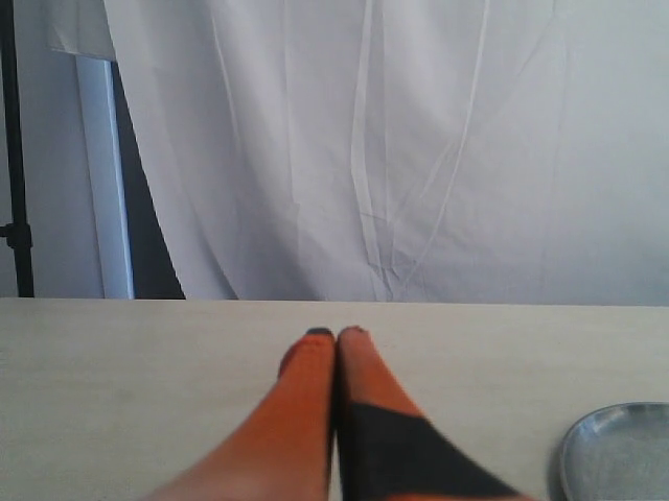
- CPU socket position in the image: no CPU socket in this image
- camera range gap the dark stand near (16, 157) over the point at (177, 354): 28 cm
